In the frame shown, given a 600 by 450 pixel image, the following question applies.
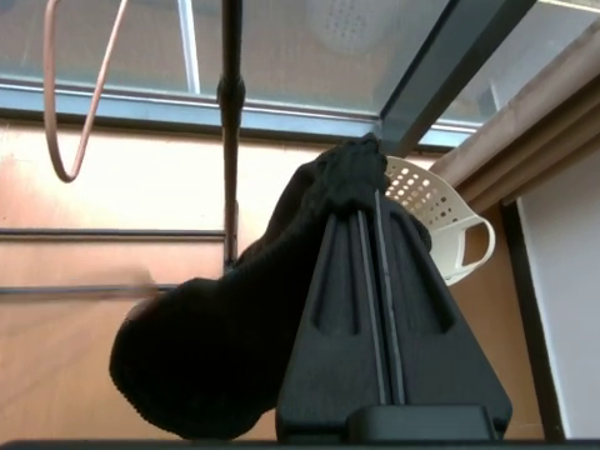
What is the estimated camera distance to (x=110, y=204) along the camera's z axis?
3.951ft

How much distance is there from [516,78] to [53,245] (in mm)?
1403

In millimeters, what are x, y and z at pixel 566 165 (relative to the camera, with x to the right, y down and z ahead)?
(746, -166, 1054)

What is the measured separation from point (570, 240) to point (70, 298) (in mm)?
1355

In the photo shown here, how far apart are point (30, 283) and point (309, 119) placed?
931mm

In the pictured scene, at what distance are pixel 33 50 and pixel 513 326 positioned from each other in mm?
1574

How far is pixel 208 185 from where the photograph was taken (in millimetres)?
1273

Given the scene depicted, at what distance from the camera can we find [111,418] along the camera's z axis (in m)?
1.03

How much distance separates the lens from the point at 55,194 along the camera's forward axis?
3.920 feet

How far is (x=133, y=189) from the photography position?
48.47 inches

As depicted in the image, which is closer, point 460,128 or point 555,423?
point 555,423

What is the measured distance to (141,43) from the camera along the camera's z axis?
1087 millimetres

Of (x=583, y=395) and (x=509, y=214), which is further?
(x=509, y=214)

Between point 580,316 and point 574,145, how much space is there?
44.3cm

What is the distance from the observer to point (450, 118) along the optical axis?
4.663ft

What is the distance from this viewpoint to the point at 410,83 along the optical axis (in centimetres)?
115.1

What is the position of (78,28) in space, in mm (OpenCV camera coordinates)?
(-546, -489, 1044)

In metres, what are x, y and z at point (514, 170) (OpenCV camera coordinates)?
(0.603, -0.153, 1.076)

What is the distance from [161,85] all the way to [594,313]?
1356mm

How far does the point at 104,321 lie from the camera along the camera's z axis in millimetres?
1106
